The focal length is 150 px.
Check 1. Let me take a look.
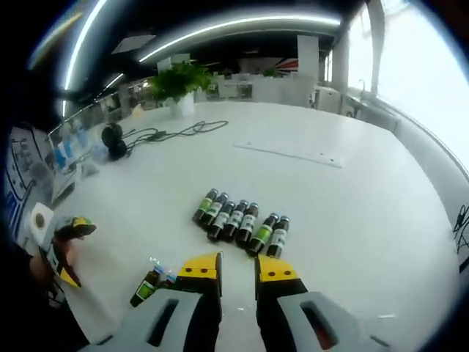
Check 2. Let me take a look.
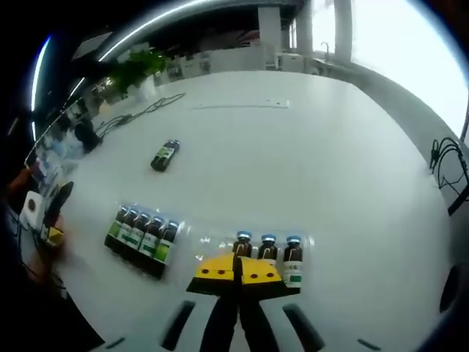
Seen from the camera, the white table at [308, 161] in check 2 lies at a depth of 229 mm.
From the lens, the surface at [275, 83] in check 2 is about 531 mm away.
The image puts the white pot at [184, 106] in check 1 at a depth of 729 mm.
